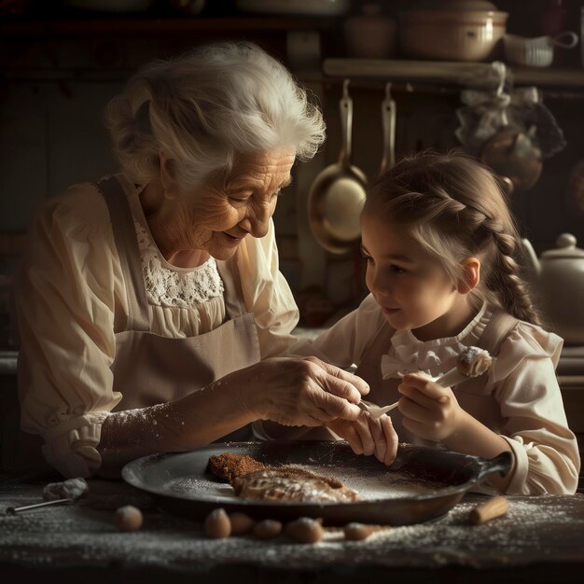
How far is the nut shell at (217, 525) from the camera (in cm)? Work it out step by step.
Edge pixels: (217, 508), (217, 539)
Real size across the view ≈ 3.7 cm
Size in the image = 539 - 508 = 31 px
Focal length ≈ 1000 px
Distance = focal length * real size / size in the image = 1000 * 3.7 / 31 = 119.4 cm
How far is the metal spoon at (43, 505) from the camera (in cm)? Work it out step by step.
Edge pixels: (5, 512), (72, 501)
Real size across the view ≈ 9.1 cm
Size in the image = sqrt((72 - 5)^2 + (512 - 501)^2) = 68 px
Distance = focal length * real size / size in the image = 1000 * 9.1 / 68 = 133.8 cm
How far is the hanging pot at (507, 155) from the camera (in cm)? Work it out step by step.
Edge pixels: (492, 135), (536, 182)
Real size across the view ≈ 21.0 cm
Size in the image = sqrt((536 - 492)^2 + (182 - 135)^2) = 64 px
Distance = focal length * real size / size in the image = 1000 * 21.0 / 64 = 328.1 cm
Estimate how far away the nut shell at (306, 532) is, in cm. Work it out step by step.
Edge pixels: (285, 530), (323, 530)
Real size across the view ≈ 4.6 cm
Size in the image = 323 - 285 = 38 px
Distance = focal length * real size / size in the image = 1000 * 4.6 / 38 = 121.1 cm
